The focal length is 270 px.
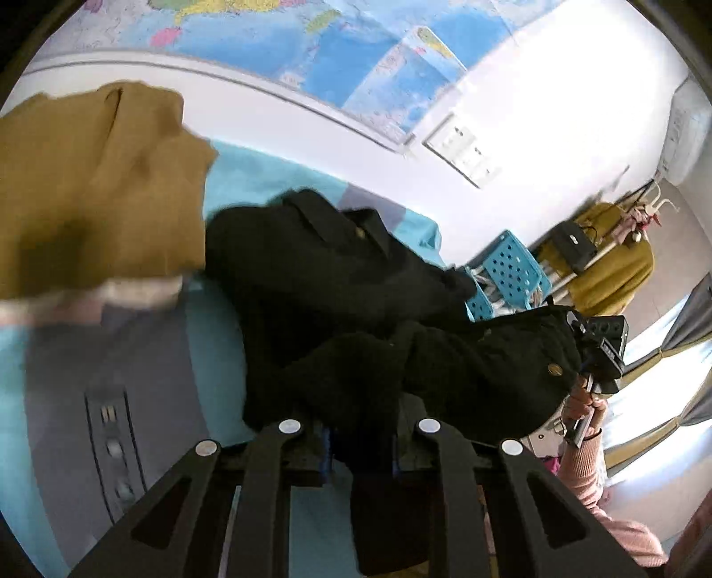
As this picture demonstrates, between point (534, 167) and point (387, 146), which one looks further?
point (534, 167)

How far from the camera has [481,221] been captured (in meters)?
0.738

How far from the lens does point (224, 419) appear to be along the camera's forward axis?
0.193 metres

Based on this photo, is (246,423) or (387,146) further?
(387,146)

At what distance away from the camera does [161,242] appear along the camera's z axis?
0.154m

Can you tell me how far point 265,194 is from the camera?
0.386m

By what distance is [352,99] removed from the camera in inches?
12.77

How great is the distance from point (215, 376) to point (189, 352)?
0.030 meters

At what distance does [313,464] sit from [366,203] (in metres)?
0.506

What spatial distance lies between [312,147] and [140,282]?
33.6 centimetres

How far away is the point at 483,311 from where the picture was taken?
0.900 metres

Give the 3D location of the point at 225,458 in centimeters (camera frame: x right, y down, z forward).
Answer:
(-3.9, 4.6, 6.7)

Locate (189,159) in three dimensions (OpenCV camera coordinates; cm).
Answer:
(-13.6, -11.9, 17.3)

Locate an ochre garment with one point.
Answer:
[89, 191]

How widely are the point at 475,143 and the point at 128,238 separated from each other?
0.585 metres

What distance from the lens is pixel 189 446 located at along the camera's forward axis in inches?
6.39

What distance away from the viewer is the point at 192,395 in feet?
0.612

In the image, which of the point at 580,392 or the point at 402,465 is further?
the point at 580,392
